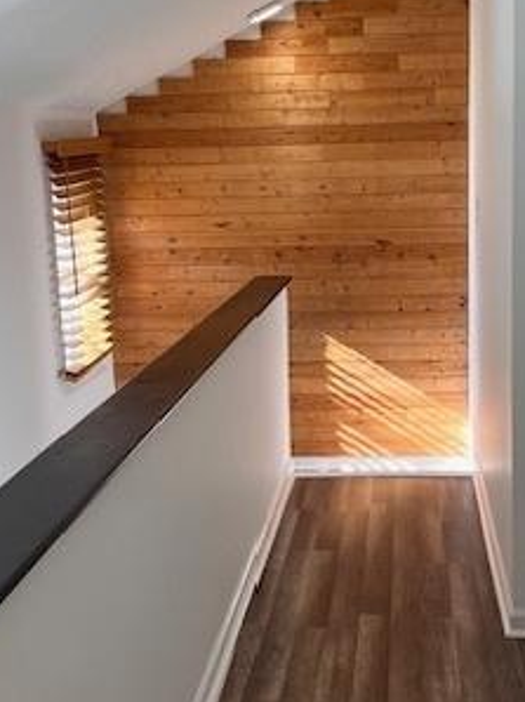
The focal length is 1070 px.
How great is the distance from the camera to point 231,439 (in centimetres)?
362

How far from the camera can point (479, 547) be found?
419cm

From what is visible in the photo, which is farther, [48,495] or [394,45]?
[394,45]

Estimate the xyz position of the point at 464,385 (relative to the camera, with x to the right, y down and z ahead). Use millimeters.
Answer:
(1052, 178, 5514)

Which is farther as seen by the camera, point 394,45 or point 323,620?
point 394,45

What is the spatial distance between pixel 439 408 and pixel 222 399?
238cm

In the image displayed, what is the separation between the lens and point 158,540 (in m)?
2.49

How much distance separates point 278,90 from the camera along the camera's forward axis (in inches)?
215

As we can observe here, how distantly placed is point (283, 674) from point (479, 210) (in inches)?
92.9

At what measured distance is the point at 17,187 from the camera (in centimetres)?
442

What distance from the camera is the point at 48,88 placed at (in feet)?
14.4

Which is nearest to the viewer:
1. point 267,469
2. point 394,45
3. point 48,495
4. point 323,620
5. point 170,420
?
point 48,495

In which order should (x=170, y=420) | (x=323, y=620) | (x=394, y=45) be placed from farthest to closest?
1. (x=394, y=45)
2. (x=323, y=620)
3. (x=170, y=420)

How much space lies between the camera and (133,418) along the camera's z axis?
233 cm

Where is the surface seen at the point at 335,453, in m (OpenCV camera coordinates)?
(0.39, 0.54, 5.68)

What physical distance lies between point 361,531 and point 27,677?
9.75ft

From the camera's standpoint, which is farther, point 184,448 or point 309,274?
point 309,274

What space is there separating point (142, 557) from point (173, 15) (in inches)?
99.6

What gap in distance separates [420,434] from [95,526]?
12.4 feet

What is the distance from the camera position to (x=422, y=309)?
218 inches

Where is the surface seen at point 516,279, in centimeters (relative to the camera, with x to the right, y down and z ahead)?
(78, -22, 323)

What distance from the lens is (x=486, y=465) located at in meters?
4.50

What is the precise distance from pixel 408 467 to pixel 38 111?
97.1 inches
